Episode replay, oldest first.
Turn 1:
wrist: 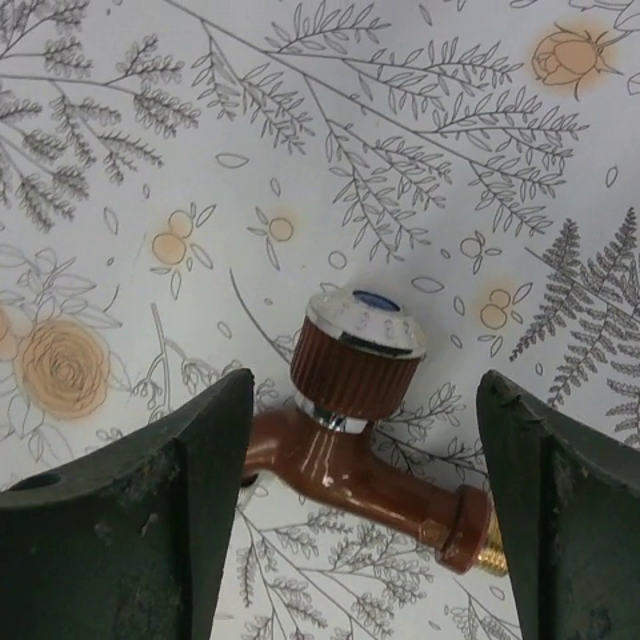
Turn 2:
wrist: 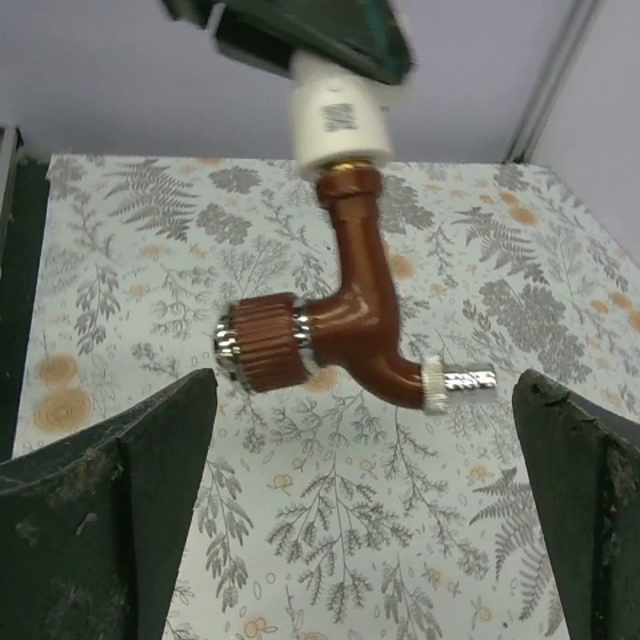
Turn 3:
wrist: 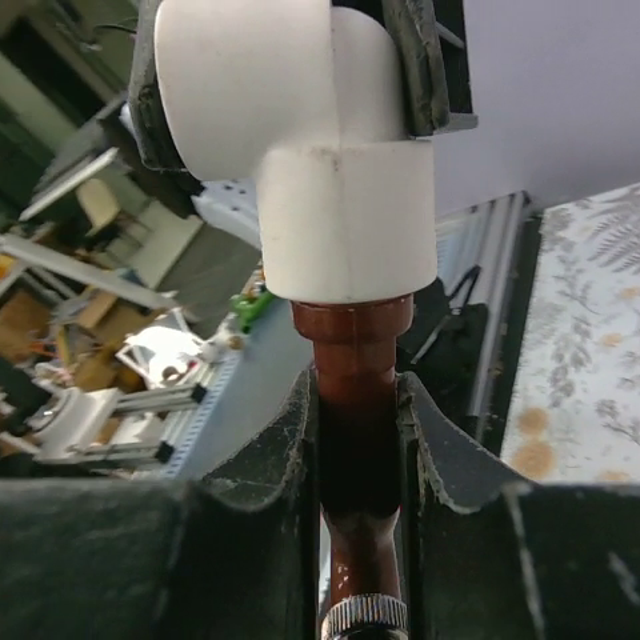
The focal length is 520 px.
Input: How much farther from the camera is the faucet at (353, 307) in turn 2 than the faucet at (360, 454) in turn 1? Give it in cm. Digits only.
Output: 3.1
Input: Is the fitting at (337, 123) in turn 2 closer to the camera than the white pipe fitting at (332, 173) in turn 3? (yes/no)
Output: No
